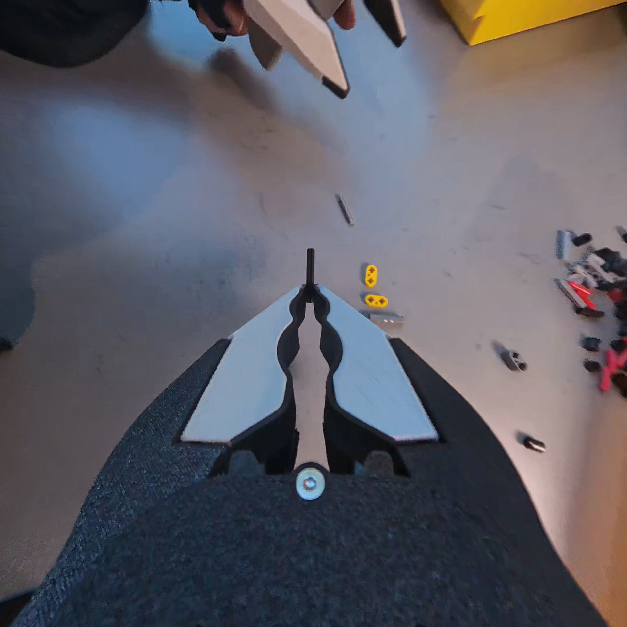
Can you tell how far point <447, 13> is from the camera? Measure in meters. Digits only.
0.255
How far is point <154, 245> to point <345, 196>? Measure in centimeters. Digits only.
14.7
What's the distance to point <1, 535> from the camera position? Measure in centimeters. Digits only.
14.7
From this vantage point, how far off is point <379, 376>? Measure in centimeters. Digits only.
8.0
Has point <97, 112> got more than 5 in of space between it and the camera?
Yes
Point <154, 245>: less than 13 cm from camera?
No
